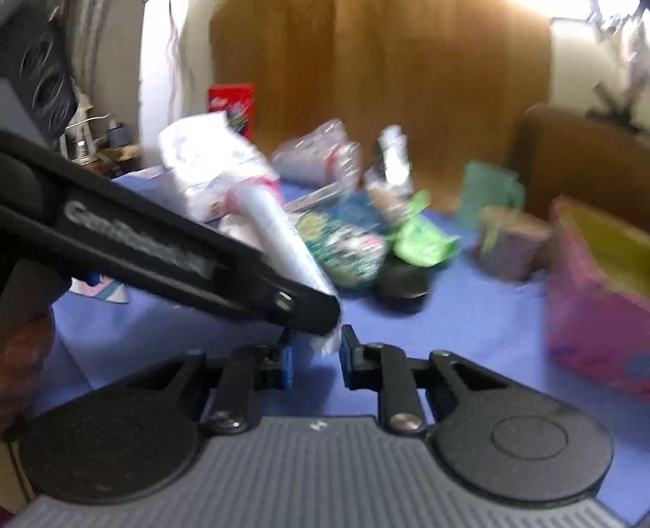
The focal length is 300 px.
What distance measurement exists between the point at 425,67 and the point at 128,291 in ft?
1.79

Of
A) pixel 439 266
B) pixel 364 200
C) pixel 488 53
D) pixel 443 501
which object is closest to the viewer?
pixel 443 501

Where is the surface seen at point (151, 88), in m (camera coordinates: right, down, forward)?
(-0.449, -0.470, 0.642)

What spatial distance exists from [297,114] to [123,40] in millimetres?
621

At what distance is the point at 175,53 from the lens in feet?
2.13

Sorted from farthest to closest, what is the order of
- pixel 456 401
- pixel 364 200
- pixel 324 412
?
pixel 364 200, pixel 324 412, pixel 456 401

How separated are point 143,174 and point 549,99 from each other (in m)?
0.79

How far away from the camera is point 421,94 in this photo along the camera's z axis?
45.4 cm

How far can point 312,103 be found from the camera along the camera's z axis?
565 mm

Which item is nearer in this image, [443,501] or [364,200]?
[443,501]

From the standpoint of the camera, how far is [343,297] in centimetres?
22.8

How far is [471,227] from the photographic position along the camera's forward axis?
394mm

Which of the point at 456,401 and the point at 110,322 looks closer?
the point at 456,401

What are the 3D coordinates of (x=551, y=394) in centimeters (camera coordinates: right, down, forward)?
(14.8, 8.5, 13.3)

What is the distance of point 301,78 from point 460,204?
16.08 inches

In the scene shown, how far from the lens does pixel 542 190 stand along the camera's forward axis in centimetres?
37.8

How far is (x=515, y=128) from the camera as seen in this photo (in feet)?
1.28

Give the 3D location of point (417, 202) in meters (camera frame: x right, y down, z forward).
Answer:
(0.115, -0.065, 0.326)

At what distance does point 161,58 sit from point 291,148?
0.53 metres

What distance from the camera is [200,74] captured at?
2.199ft

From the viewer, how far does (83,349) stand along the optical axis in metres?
0.15

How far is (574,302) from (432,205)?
1.223 ft

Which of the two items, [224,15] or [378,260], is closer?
[378,260]
